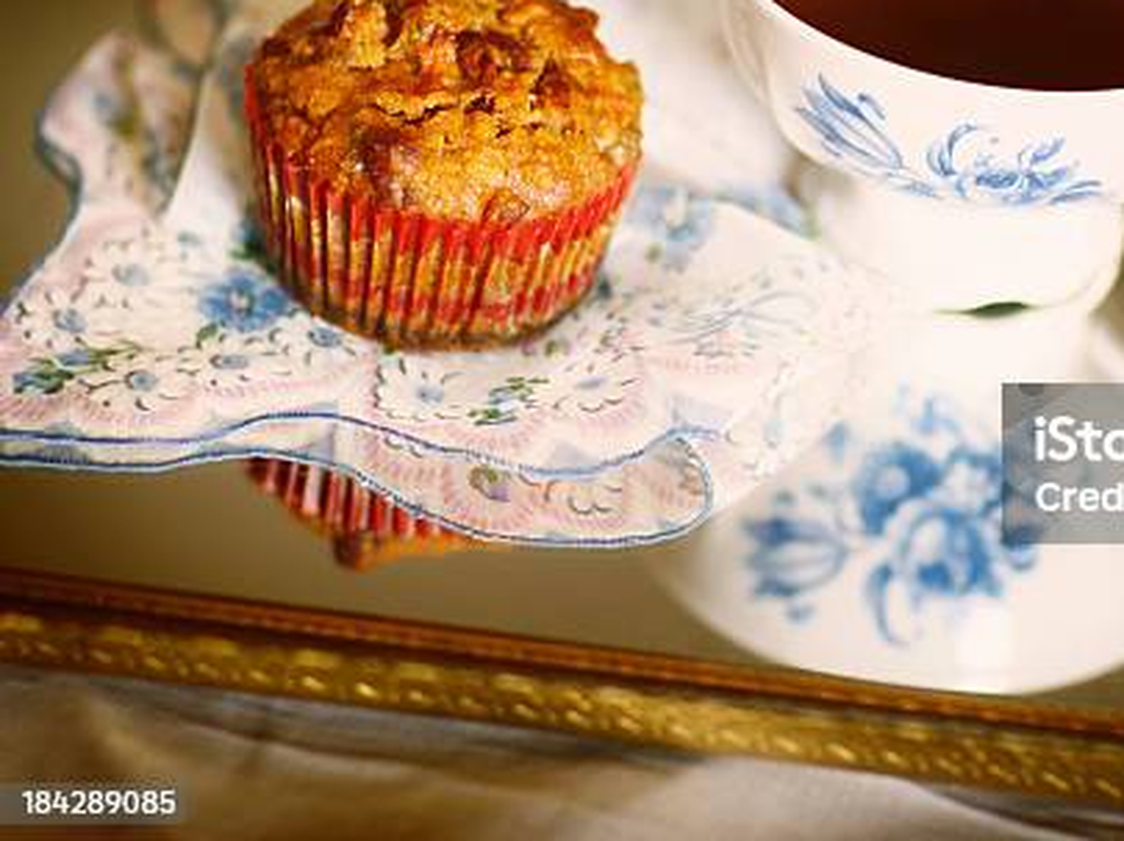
**Question:** What depth would a depth sensor at the camera report for pixel (x=1067, y=517)?
**Answer:** about 18.8 inches

**Question:** For this image, determine the depth of the white teacup at (x=1025, y=145).
**Answer:** about 18.1 inches

**Question:** depth of the red paper muffin liner at (x=426, y=256)
**Answer:** about 18.2 inches

**Question:** Not the pixel distance, the real one: how far is the red paper muffin liner at (x=426, y=256) from the muffin at (x=442, y=154)?
**Answer:** about 0.7 inches

